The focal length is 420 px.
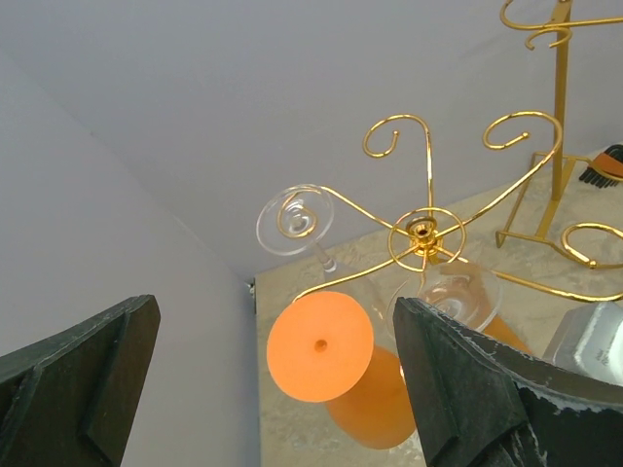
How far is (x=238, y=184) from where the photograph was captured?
0.646 metres

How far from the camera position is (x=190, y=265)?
0.669m

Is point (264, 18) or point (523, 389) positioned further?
point (264, 18)

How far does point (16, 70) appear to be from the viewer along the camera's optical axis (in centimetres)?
45.9

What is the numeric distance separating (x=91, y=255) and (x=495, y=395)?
0.494m

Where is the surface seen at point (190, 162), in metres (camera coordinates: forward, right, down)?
(0.604, -0.177, -0.102)

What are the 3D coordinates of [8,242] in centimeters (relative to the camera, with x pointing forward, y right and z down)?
(38.2, -28.7, 0.9)

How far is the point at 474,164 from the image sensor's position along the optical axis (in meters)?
0.668

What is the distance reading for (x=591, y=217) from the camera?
609 millimetres

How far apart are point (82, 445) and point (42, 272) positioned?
38.1 cm

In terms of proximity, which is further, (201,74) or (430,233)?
(201,74)

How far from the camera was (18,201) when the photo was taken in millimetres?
407

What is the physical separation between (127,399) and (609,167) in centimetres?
72.7

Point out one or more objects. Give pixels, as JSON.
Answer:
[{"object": "orange glass", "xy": [320, 346]}]

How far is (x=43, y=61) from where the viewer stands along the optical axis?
469 millimetres

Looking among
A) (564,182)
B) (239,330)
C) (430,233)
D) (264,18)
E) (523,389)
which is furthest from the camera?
(239,330)

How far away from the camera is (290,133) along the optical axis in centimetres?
58.9

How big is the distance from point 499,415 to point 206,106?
0.535 m
